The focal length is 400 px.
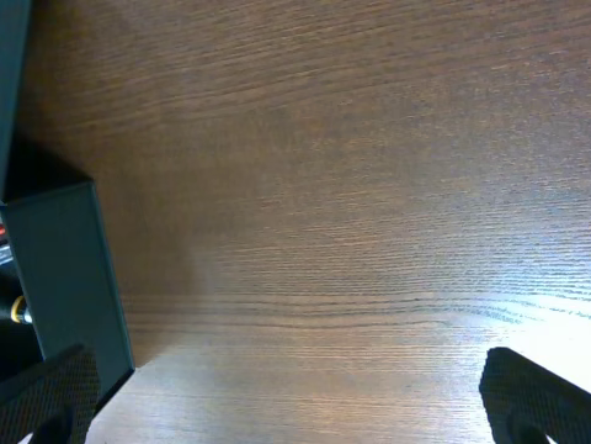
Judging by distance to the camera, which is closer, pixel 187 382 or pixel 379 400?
pixel 379 400

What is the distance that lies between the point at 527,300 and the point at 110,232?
316 mm

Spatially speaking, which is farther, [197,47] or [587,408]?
[197,47]

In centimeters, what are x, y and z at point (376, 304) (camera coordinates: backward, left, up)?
(-29.3, -5.9, -6.0)

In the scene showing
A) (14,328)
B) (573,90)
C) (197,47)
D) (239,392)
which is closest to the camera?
(573,90)

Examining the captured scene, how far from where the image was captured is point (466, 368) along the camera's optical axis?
0.29 metres

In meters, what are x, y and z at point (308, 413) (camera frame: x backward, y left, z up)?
(-0.338, -0.011, -0.162)

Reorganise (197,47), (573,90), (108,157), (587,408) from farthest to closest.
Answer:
(108,157)
(197,47)
(573,90)
(587,408)

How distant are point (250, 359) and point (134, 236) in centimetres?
13.9

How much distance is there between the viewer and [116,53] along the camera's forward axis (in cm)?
27.6

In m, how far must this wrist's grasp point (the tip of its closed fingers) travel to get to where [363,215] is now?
0.19

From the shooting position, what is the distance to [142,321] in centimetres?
34.6

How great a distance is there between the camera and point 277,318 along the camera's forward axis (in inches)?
12.41

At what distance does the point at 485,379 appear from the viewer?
9.5 cm

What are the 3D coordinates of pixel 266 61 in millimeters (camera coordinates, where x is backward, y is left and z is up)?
(-257, 19, 104)

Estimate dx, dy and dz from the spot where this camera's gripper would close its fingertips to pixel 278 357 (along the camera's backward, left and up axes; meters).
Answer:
(-0.232, 0.012, -0.076)

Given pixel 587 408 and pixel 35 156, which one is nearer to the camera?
pixel 587 408

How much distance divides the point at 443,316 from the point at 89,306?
0.27 metres

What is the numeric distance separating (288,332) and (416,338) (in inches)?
3.83

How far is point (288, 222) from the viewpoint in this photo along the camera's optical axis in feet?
0.94

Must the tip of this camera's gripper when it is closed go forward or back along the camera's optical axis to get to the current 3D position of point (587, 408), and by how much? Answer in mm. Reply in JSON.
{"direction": "back", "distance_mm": 29}

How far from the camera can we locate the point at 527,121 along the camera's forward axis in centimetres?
23.7

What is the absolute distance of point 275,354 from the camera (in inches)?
12.84

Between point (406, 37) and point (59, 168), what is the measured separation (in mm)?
275

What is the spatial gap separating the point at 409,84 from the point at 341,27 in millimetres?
54

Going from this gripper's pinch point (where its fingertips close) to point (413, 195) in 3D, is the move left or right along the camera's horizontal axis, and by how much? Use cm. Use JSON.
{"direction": "right", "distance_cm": 7.9}

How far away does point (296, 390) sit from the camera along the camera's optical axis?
33.3cm
